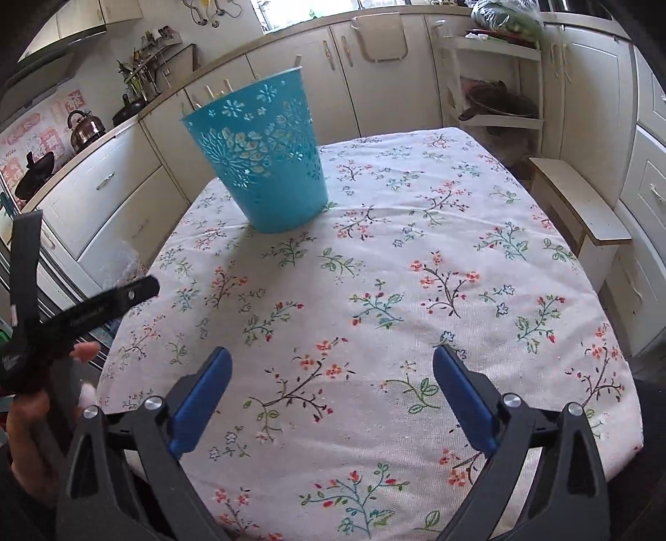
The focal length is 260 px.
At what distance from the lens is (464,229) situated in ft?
0.67

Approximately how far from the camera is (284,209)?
0.26 m

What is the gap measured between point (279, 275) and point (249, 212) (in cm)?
8.8

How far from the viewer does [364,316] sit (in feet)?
0.58

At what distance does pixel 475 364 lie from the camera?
5.12 inches

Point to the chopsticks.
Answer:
(228, 86)

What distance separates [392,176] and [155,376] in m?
0.34

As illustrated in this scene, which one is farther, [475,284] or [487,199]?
[487,199]

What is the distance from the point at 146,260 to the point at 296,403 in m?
1.35

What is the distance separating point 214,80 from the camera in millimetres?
807

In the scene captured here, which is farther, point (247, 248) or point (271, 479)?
point (247, 248)

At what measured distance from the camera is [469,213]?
21.6cm

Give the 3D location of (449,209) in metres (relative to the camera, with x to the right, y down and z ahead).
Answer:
(0.115, -0.069, 0.228)

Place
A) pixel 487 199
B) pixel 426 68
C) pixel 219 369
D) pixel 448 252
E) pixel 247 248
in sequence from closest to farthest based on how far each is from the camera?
pixel 219 369 → pixel 448 252 → pixel 487 199 → pixel 247 248 → pixel 426 68

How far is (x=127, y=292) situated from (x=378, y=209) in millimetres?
243

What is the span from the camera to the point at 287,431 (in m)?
0.14

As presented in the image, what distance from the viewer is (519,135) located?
690 millimetres

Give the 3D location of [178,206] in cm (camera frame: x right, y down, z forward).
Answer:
(-94.6, -44.5, 131.8)
